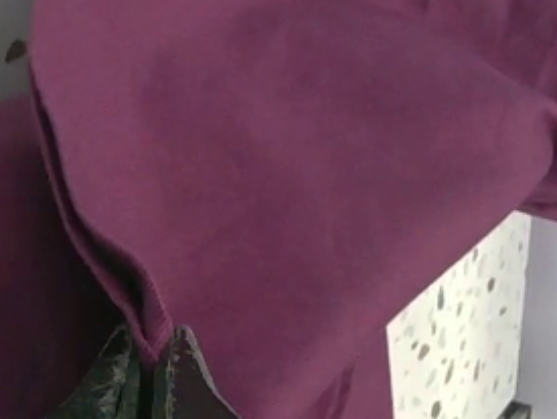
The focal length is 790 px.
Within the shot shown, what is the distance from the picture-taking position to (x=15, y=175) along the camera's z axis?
0.209 metres

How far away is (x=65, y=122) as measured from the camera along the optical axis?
0.717ft

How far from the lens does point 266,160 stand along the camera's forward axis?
0.246m

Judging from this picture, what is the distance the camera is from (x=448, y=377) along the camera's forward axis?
675 millimetres

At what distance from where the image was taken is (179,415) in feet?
0.316

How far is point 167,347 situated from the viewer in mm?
127

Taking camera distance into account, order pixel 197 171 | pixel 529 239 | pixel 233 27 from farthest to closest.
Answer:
1. pixel 529 239
2. pixel 233 27
3. pixel 197 171

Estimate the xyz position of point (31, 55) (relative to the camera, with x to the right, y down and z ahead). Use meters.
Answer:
(-0.069, -0.043, 0.213)

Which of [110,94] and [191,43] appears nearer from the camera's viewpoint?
[110,94]

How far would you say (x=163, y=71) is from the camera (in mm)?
250

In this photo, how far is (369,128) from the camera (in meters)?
0.254

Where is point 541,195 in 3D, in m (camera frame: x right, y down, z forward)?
(0.092, -0.005, 0.287)

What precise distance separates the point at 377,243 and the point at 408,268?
0.036ft

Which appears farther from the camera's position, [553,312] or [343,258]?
[553,312]

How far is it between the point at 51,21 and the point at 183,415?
0.160m

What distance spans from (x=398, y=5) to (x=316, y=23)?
0.044 meters

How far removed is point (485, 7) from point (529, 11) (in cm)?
1.6
